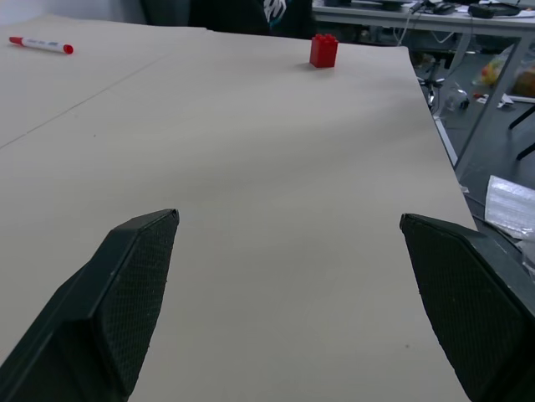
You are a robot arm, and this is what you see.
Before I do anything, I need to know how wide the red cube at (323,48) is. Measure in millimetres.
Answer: Something like 42 millimetres.
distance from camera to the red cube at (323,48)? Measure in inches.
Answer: It's roughly 20.7 inches from the lens.
